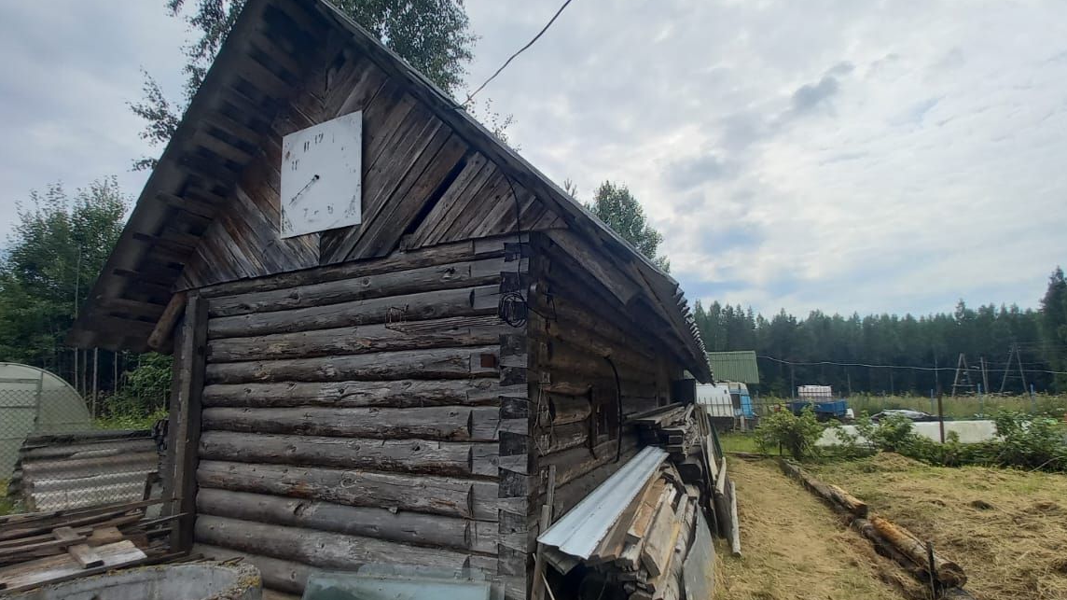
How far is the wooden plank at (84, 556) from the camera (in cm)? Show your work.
Edges: (72, 545), (98, 568)
Physical span ≈ 25.2 cm
Span in pixels = sqrt((98 - 72)^2 + (568 - 545)^2) = 35 px
Focal length ≈ 510 px
Depth = focal length * physical span / span in pixels = 510 * 25.2 / 35 = 367.2 cm
